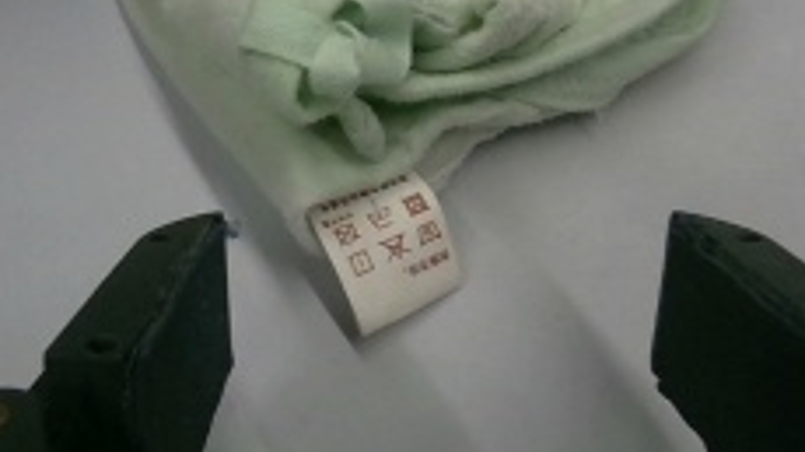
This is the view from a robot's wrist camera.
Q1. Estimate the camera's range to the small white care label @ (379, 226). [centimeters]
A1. 12.3cm

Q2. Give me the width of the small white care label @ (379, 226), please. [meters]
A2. 0.020m

